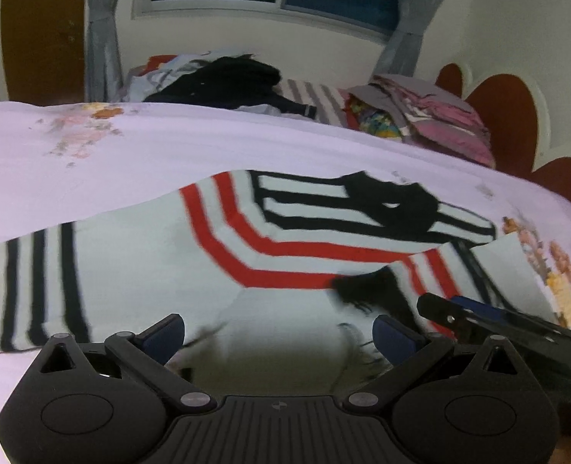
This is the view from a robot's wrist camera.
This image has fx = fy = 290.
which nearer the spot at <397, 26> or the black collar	The black collar
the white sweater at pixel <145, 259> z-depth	0.242 m
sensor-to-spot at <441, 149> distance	0.912 m
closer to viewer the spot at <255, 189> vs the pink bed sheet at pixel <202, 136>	The spot at <255, 189>
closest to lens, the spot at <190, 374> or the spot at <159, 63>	The spot at <190, 374>
